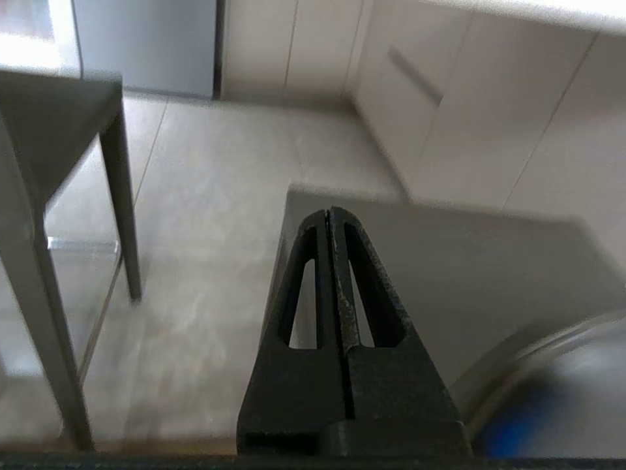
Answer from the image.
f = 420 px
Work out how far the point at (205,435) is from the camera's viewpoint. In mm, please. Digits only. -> 832
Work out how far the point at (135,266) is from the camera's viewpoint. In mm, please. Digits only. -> 989
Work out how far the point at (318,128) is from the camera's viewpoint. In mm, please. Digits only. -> 2098
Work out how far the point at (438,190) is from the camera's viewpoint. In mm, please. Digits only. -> 1372
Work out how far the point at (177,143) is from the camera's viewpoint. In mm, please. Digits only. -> 1749
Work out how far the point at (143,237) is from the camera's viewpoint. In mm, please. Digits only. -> 1259
